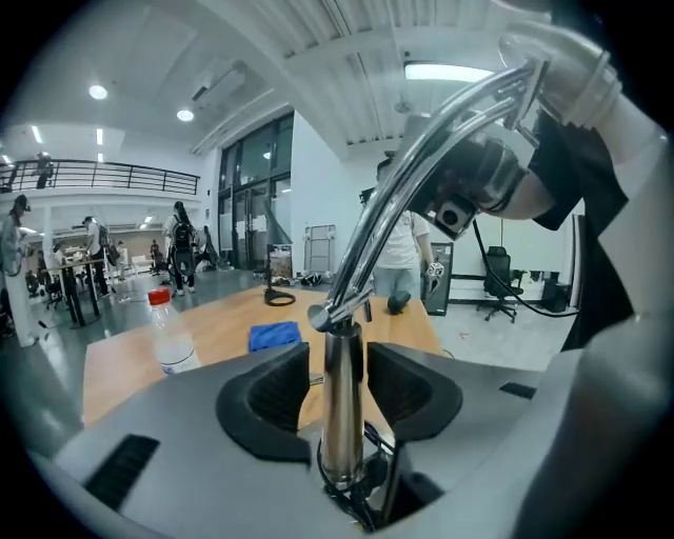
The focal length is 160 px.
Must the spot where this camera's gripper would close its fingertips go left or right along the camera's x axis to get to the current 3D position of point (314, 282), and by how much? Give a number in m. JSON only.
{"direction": "left", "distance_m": 0.403}

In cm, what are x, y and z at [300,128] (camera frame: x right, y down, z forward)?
(-81.5, -313.1, 290.1)

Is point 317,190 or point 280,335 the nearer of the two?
point 280,335

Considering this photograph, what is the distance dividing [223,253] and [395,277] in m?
5.58

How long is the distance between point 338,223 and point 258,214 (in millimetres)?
2559

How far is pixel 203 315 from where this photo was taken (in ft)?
1.79

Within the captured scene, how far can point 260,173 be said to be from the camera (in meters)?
3.82

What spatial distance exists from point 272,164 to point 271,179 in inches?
16.99

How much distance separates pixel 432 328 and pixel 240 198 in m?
5.47

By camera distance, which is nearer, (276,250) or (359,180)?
(359,180)

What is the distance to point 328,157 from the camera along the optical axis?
2.82 meters

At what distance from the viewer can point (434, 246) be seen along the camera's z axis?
2.04 metres

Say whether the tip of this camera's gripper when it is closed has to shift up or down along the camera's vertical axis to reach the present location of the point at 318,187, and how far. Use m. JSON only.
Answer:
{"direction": "up", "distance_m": 1.627}

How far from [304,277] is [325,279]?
1.280 ft

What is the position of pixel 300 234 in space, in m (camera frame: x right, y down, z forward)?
(-0.746, -0.669, 3.224)

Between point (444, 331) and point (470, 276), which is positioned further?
point (470, 276)

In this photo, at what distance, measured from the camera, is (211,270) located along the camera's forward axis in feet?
14.01

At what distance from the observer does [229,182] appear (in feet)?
14.00

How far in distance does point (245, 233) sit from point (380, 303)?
15.395ft

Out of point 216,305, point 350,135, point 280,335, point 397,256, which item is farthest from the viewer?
point 350,135

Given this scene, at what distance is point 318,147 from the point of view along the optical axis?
2.85 meters

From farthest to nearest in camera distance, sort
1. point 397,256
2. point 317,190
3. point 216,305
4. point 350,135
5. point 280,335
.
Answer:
point 317,190 > point 350,135 > point 397,256 > point 216,305 > point 280,335

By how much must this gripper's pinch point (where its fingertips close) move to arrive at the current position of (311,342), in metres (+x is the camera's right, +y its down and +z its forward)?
(-0.082, 0.172, 0.327)

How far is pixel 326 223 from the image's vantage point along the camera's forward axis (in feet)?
9.85

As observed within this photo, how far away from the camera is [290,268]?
134.51 inches

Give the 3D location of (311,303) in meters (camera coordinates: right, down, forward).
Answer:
(-0.119, 0.177, 0.732)

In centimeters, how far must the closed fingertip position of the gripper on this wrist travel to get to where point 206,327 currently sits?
61.7
